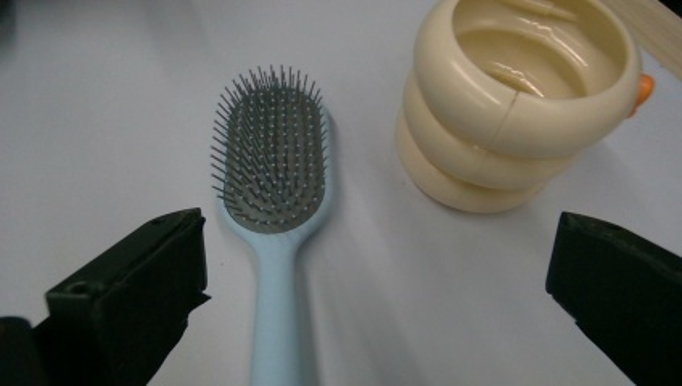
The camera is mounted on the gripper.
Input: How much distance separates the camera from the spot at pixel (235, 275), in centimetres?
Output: 20.6cm
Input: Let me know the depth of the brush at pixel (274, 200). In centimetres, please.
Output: 20.1cm
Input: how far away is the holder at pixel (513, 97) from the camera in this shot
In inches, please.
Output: 5.5in
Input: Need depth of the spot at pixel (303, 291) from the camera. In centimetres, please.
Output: 20.2cm
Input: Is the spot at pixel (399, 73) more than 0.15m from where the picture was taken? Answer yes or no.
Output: yes
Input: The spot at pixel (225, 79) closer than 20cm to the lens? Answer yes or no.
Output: no
